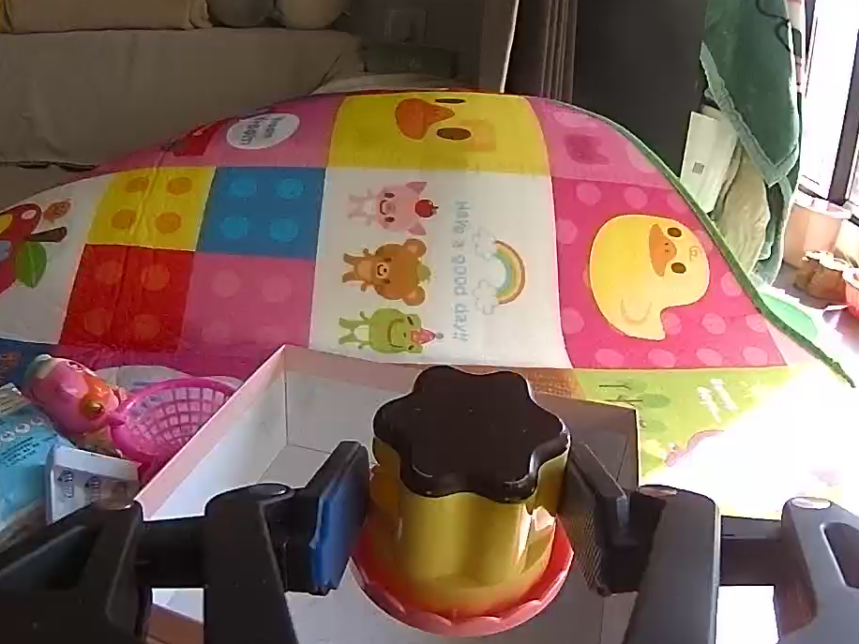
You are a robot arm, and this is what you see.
Would carrying the black flower-shaped lid to the box at (x=302, y=403) move it farther from the camera or closer to the camera?
Answer:
farther
When the black flower-shaped lid is moved to the box at (x=302, y=403), does it go right or left in the photo?
Answer:
left
Hey, quick question: would the black flower-shaped lid be narrow enough for the gripper if the fingers open to 20mm? Answer yes or no.
Answer:
No.
